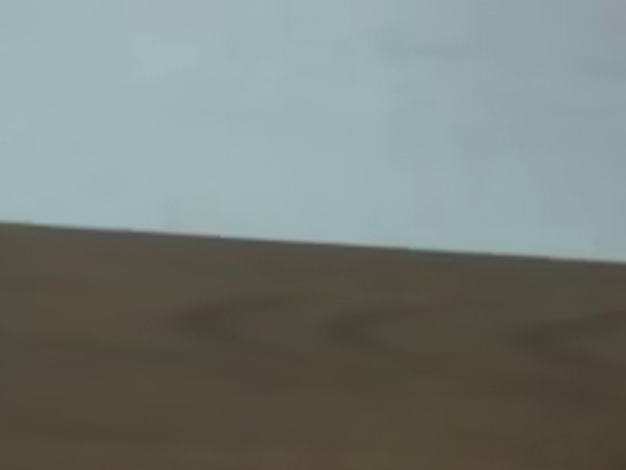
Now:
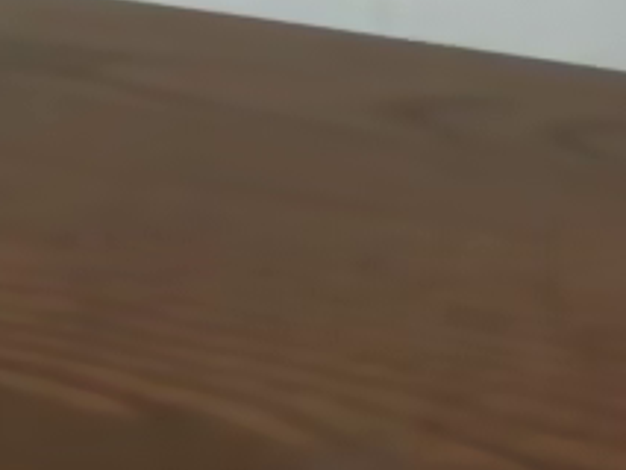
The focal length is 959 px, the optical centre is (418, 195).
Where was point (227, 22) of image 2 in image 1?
[19, 233]
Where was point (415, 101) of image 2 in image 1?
[207, 307]
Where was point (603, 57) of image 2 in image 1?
[389, 238]
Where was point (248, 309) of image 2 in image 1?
out of view
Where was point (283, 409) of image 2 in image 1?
out of view
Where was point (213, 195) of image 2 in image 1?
[0, 441]
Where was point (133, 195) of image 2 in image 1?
out of view
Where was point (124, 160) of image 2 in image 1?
out of view
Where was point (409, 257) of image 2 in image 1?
out of view
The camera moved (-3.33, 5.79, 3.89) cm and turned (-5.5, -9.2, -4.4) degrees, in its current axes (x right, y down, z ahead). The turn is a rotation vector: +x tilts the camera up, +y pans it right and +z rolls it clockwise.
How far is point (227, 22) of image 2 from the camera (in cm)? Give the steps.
Match in image 1: (19, 233)
Lens distortion: small
Corrected for the turn = (19, 233) rotated by (5.5, 9.2, 4.4) degrees = (191, 118)
Disparity in y = 118 - 22 = 96 px
Pixels from centre = 118 - 195 = -77 px
Depth = (focal length * move down - pixels from centre * move ahead) / disparity = (959 * 5.79 - (-77) * 3.89) / 96 = (5552.61 - (-299.53)) / 96 = 5852.14 / 96 = 61.0 cm
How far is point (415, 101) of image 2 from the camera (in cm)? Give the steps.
Match in image 1: (207, 307)
Lens distortion: small
Corrected for the turn = (207, 307) rotated by (5.5, 9.2, 4.4) degrees = (361, 203)
Disparity in y = 203 - 101 = 102 px
Pixels from centre = 203 - 195 = 8 px
Depth = (focal length * move down - pixels from centre * move ahead) / disparity = (959 * 5.79 - 8 * 3.89) / 102 = (5552.61 - 31.12) / 102 = 5521.49 / 102 = 54.1 cm
